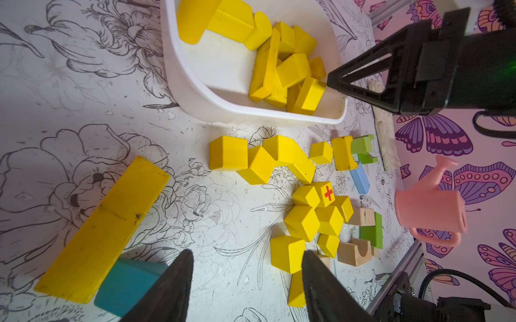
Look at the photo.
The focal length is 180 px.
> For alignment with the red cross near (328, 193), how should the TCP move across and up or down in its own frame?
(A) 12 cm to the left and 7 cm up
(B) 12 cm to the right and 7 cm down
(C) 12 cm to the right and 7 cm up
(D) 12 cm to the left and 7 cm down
(B) 12 cm to the right and 7 cm down
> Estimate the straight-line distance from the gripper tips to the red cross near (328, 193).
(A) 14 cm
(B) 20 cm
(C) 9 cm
(B) 20 cm
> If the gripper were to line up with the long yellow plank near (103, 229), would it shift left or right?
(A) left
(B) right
(A) left
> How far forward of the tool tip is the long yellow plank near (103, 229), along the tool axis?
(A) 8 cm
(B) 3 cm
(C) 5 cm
(B) 3 cm
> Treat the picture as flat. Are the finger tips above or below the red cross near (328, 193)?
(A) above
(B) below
(B) below
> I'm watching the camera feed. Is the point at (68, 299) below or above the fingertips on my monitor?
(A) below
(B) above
(A) below
